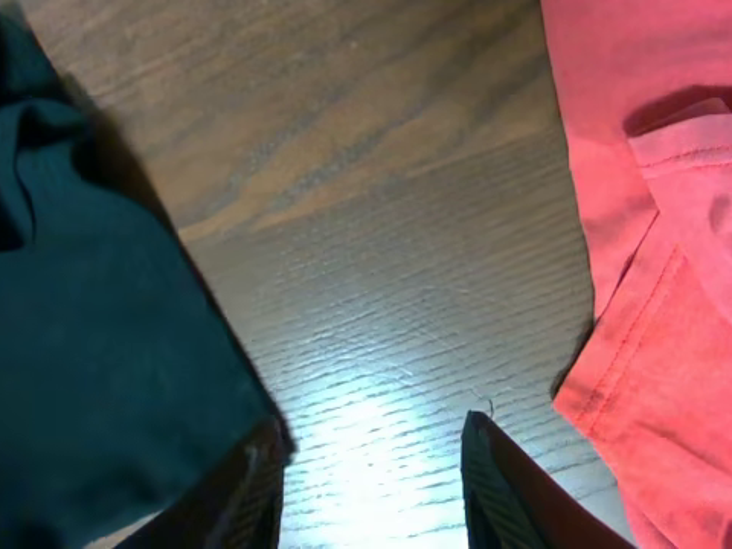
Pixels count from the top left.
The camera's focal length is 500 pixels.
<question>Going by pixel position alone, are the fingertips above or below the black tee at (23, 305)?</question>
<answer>below</answer>
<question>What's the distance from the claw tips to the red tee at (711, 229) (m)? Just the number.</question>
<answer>0.159</answer>
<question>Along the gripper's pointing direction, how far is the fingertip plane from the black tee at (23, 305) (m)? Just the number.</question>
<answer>0.154</answer>
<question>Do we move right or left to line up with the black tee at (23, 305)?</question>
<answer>left</answer>
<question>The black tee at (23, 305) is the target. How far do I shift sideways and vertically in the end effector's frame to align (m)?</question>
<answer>0.183 to the left and 0.052 down</answer>
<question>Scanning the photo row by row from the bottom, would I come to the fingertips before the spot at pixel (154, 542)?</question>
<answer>no</answer>
